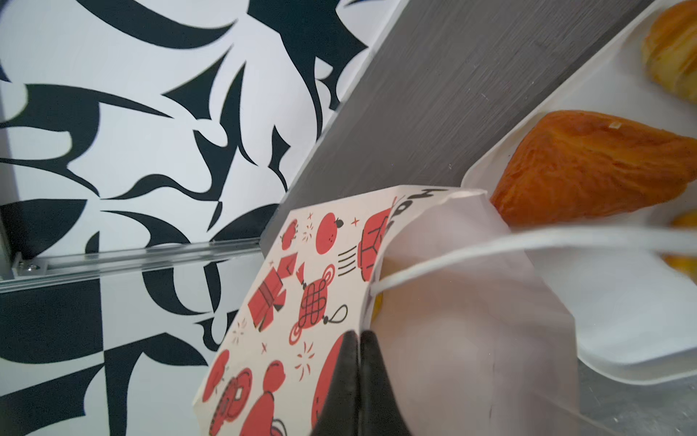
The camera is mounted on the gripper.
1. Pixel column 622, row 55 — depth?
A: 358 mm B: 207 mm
B: 207 mm
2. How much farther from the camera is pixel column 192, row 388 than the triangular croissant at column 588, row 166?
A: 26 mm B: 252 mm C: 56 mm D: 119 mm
B: 252 mm
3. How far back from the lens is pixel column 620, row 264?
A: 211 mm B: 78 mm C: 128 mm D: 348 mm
A: 211 mm
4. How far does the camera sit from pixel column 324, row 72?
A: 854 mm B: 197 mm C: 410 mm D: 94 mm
C: 410 mm
